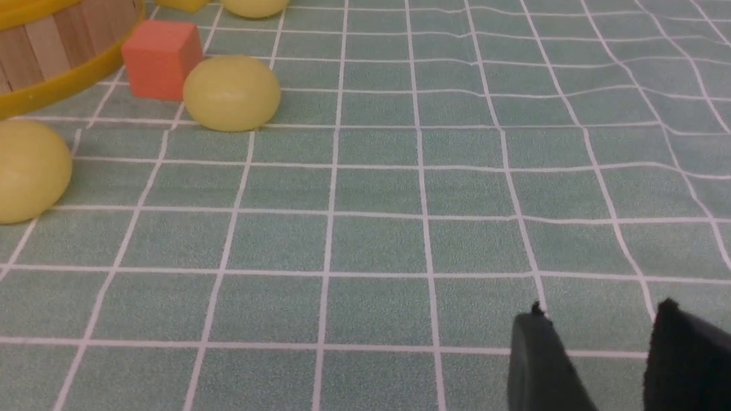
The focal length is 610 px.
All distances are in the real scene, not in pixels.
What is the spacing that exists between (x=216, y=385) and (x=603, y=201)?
0.669 ft

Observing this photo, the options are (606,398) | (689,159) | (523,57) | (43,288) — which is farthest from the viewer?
(523,57)

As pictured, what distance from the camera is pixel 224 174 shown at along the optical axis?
0.330 metres

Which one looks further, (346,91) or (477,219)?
(346,91)

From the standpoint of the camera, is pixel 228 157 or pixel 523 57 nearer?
pixel 228 157

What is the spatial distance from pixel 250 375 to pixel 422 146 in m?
0.164

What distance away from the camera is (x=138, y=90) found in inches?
14.99

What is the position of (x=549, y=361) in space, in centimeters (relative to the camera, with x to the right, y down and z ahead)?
(2.8, 2.4, 9.3)

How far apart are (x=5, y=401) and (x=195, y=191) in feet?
0.428

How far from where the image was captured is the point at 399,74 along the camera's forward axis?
400 mm

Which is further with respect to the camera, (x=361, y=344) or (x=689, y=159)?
(x=689, y=159)

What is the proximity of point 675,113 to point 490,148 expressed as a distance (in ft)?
0.382

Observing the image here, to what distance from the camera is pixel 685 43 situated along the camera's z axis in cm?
41.9

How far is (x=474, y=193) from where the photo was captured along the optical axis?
1.029 feet

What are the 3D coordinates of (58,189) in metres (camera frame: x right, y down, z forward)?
(-0.154, -0.008, 0.306)

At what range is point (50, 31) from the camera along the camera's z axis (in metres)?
0.359

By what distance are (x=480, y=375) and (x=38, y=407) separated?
0.170 metres

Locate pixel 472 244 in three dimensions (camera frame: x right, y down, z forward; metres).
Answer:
(0.050, 0.019, 0.288)

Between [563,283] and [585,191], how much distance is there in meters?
0.065

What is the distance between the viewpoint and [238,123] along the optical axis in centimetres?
34.8

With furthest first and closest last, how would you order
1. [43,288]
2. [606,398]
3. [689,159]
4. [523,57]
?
1. [523,57]
2. [689,159]
3. [43,288]
4. [606,398]

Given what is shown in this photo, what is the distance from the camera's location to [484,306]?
0.856 ft

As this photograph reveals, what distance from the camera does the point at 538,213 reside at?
0.302 metres
